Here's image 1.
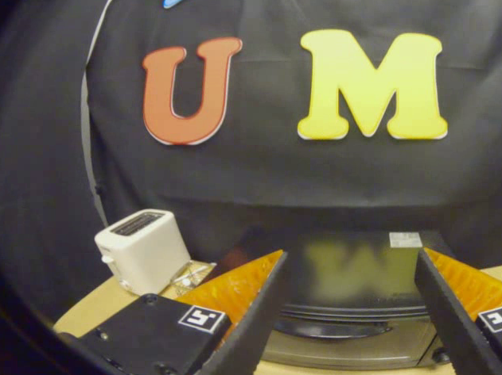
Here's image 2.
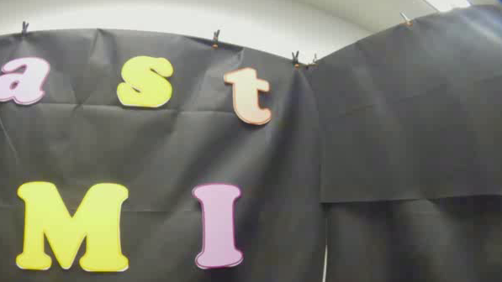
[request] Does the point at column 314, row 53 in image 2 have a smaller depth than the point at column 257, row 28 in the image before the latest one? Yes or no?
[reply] no
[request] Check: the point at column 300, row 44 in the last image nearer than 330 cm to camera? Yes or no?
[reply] yes
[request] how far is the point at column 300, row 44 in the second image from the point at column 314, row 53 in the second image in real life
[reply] 8.8 cm
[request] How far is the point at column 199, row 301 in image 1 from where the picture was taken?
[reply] 10.5 cm
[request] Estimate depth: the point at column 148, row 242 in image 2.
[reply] 70.6 cm
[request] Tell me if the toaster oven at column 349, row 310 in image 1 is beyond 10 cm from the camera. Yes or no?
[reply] yes
